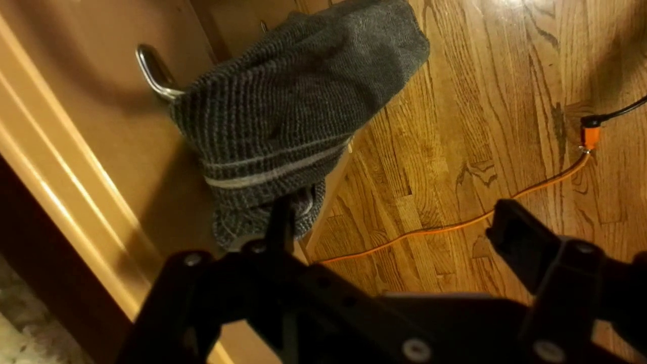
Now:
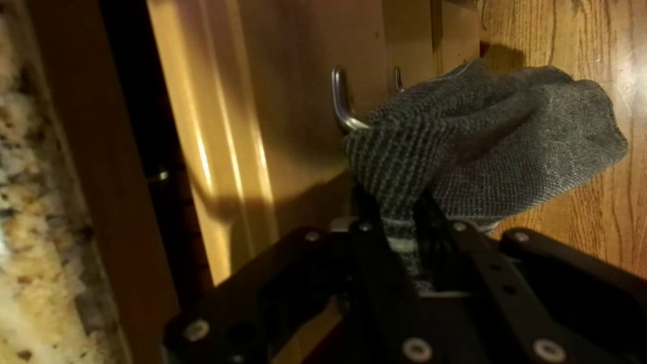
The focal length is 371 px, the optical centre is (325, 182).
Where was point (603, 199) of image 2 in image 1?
[480, 96]
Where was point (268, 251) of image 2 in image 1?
on the gripper
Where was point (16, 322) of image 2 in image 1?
out of view
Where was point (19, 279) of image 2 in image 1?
out of view
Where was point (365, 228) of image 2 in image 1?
on the gripper
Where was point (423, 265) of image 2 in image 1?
moved
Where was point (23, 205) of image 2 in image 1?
out of view
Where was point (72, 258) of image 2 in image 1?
out of view
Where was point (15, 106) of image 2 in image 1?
out of view
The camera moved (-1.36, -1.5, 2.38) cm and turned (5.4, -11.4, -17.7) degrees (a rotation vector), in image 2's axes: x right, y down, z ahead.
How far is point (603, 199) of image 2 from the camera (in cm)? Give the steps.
Same point in image 1: (480, 96)
Lens distortion: small
Without the rotation = (480, 96) rotated by (-5.4, 11.4, 17.7) degrees = (589, 192)
Shift in x = 589 - 603 = -14 px
Pixels from centre = 589 - 325 = 264 px
Depth = (focal length * move right - pixels from centre * move ahead) / shift = (371 * (-1.36) - 264 * 2.38) / (-14) = (-504.56 - 628.32) / (-14) = -1132.88 / (-14) = 80.9 cm
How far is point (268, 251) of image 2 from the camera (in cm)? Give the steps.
Same point in image 1: it moves with the camera, so can't triangulate
Depth ≈ 11.3 cm
